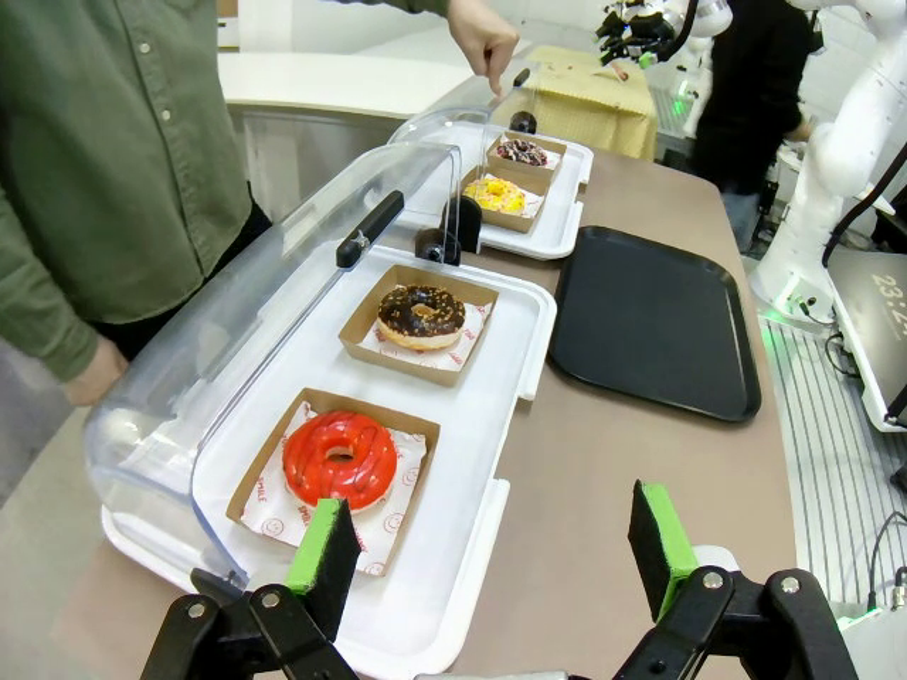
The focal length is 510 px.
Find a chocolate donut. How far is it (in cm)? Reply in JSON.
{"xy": [420, 318], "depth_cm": 56.5}
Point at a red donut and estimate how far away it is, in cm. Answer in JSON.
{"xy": [342, 454], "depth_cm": 43.3}
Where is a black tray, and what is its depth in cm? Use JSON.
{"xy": [649, 326], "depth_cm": 66.1}
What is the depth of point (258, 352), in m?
0.536
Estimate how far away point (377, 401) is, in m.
0.507
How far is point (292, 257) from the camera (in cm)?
60.6
